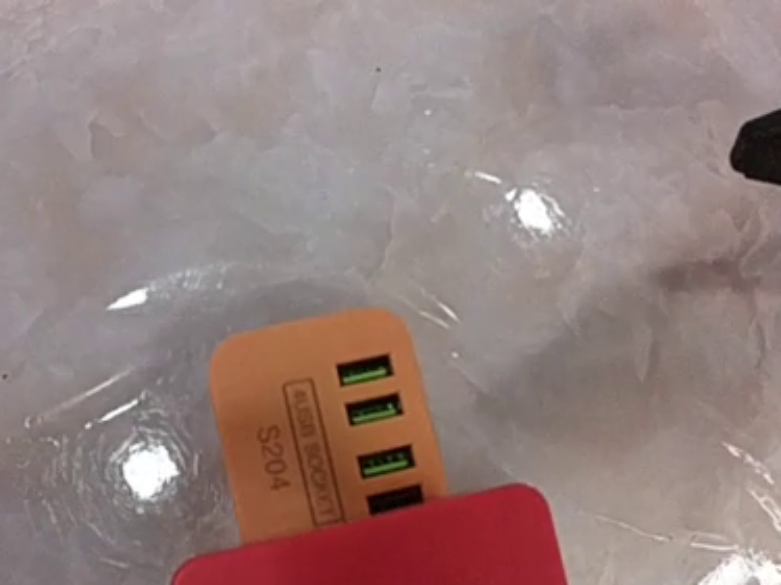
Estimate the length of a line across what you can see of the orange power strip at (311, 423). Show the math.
Physical span ≈ 4.7 cm
Opposite edges: (224, 443), (423, 398)
Span in the image = √((423 - 224)² + (443 - 398)²) = 204 px
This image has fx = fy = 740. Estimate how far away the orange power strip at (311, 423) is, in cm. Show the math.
Distance from the camera = focal length · physical span / span in the image = 740 · 4.7 / 204 = 17.0 cm
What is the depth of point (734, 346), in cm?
22.1
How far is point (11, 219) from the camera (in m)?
0.193
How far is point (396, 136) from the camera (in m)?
0.214
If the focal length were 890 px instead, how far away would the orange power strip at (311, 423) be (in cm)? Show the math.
Distance from the camera = focal length · physical span / span in the image = 890 · 4.7 / 204 = 20.5 cm
